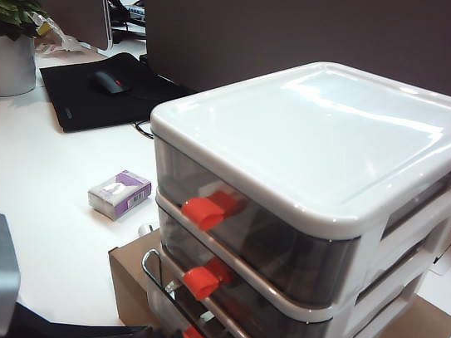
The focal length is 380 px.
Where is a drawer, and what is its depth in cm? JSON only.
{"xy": [308, 141], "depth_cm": 18.9}
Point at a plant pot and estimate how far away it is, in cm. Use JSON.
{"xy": [0, 58], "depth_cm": 80.0}
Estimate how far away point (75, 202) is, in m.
0.55
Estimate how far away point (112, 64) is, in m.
0.96
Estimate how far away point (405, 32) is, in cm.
49.1
